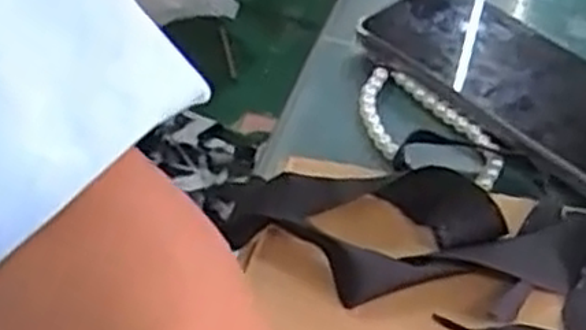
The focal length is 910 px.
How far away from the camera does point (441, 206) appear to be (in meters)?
0.37

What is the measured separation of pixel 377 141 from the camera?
1.408ft

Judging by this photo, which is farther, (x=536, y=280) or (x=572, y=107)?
(x=572, y=107)

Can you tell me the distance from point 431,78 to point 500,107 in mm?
36

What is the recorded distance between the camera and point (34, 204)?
0.22 metres

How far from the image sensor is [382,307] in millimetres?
345

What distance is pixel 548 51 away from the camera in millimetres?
473

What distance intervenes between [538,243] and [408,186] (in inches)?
2.25

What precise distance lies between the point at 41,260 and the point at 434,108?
26.1 centimetres

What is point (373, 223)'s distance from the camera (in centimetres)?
36.9

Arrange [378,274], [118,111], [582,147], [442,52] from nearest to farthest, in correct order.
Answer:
1. [118,111]
2. [378,274]
3. [582,147]
4. [442,52]

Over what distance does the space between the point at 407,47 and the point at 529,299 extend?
0.17 m

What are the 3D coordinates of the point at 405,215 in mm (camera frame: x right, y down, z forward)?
(47, 21, 374)

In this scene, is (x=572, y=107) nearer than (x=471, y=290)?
No

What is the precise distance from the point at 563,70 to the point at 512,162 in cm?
7.9

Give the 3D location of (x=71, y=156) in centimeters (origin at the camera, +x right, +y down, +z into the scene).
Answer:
(-5.3, -0.2, 22.3)

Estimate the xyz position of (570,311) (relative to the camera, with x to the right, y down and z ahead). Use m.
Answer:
(0.106, 0.056, 0.344)

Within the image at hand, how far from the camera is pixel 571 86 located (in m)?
0.45

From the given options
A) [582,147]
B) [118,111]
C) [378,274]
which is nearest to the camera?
[118,111]

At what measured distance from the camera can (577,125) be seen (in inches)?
16.88

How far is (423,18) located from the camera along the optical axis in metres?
0.48

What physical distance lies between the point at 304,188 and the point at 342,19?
0.15 meters

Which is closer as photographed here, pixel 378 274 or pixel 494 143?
pixel 378 274
